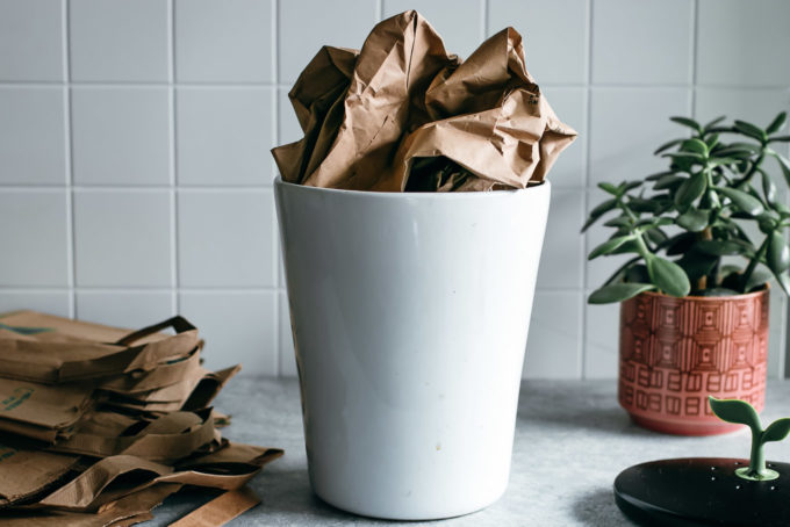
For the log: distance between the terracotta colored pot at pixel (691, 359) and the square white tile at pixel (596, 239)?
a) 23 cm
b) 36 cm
a) 23 cm
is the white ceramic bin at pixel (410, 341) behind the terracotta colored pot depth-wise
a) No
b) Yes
a) No
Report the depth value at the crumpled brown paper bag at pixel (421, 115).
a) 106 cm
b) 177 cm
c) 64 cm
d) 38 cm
a) 106 cm
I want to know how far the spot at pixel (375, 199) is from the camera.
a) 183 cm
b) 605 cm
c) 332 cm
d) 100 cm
d) 100 cm
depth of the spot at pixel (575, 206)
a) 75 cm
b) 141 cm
b) 141 cm
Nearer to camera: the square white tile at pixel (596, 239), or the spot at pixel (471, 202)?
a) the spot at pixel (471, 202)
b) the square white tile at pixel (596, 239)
a) the spot at pixel (471, 202)
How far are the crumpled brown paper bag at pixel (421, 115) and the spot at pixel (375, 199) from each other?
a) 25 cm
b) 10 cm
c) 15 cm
b) 10 cm
